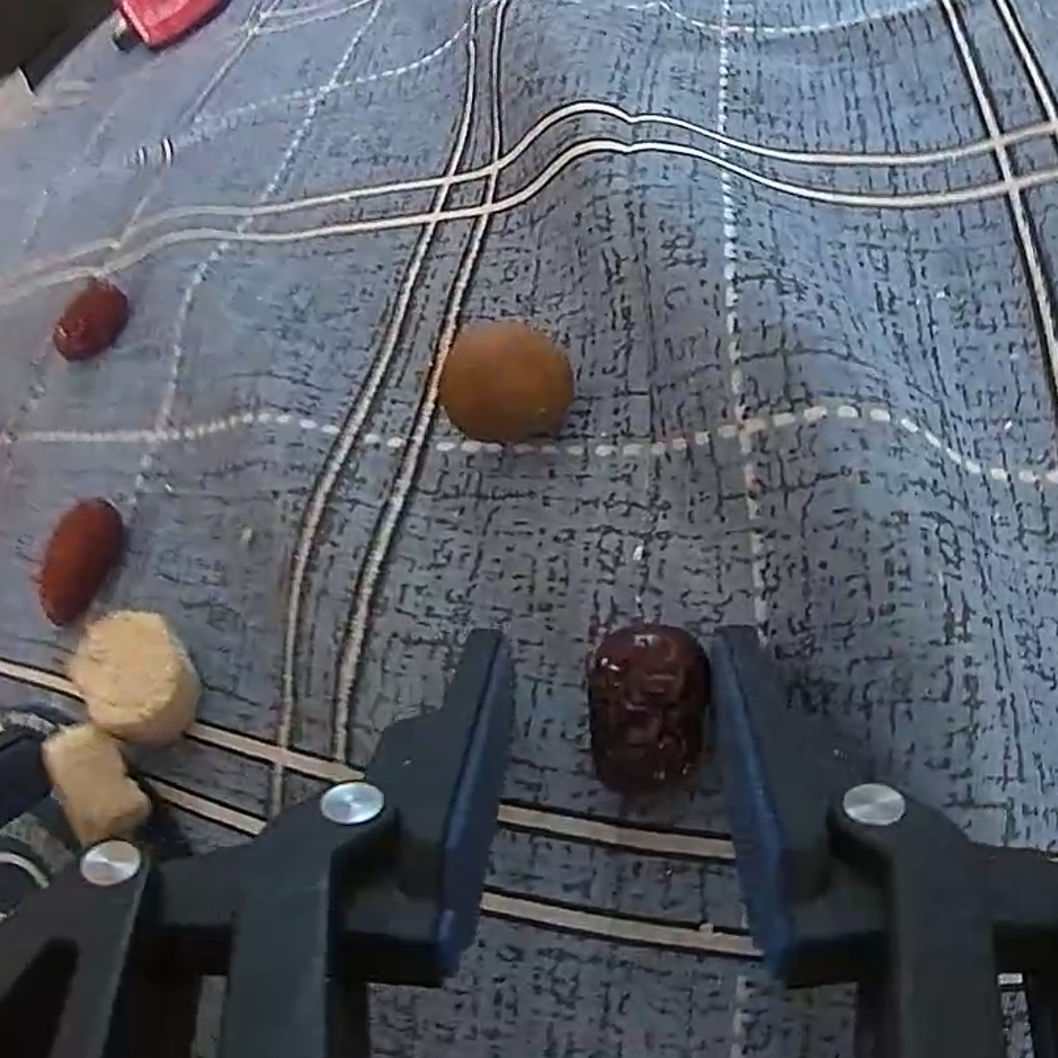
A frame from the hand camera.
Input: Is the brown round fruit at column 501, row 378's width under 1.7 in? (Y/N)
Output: Y
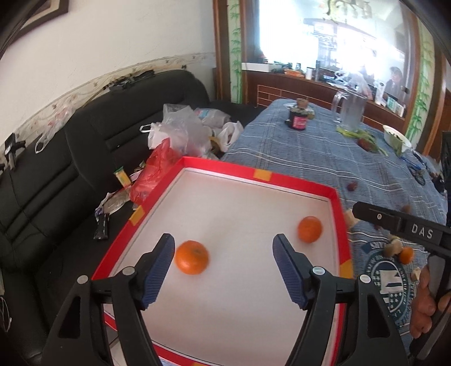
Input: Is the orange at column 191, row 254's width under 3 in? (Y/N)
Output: Y
